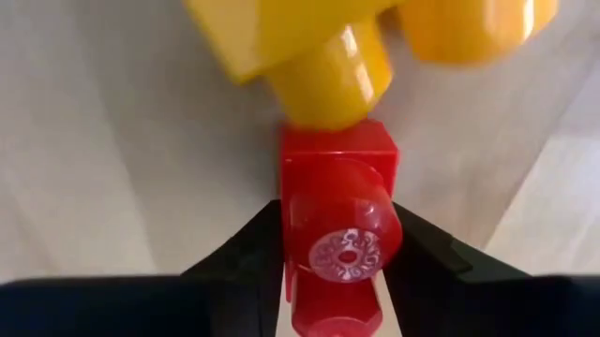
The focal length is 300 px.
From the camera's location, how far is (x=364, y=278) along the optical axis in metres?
0.08

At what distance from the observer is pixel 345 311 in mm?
80

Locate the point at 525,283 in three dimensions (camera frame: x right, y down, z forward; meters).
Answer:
(0.031, 0.016, 0.041)

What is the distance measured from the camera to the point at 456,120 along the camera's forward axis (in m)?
0.10

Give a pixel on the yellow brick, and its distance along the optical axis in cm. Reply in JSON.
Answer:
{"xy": [320, 51], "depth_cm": 5.4}

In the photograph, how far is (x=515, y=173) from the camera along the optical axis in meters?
0.11

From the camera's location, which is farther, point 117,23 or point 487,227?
point 487,227

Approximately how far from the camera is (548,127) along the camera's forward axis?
3.77 inches

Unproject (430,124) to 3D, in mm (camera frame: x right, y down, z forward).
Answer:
(42, -14, 96)

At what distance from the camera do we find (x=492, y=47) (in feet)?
0.19

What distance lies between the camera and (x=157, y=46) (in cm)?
8.5

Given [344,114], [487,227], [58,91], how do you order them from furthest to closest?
[487,227], [58,91], [344,114]

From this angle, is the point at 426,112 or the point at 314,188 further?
the point at 426,112

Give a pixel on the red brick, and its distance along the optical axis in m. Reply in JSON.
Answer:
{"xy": [340, 202], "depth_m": 0.068}

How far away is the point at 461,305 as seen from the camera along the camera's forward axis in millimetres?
55

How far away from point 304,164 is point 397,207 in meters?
0.04

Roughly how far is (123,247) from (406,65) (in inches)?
5.16

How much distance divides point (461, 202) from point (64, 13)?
13.8cm
